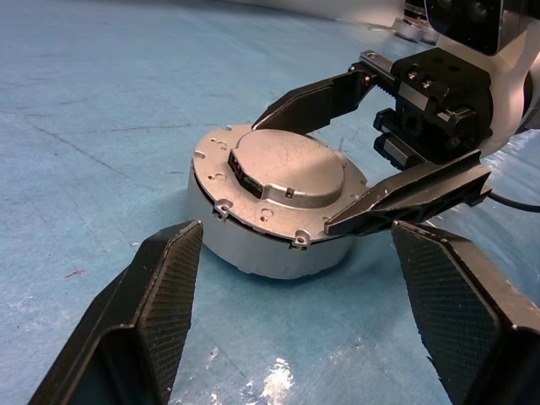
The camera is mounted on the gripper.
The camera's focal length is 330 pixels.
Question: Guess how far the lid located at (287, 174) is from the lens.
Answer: Approx. 16.0 centimetres

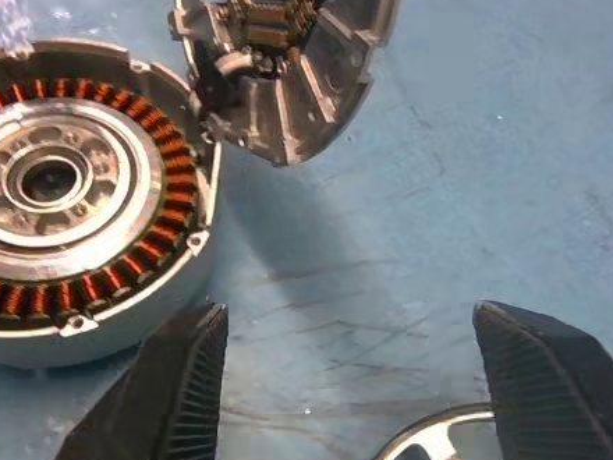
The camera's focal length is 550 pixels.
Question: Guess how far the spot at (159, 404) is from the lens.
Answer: Approx. 6.8 centimetres

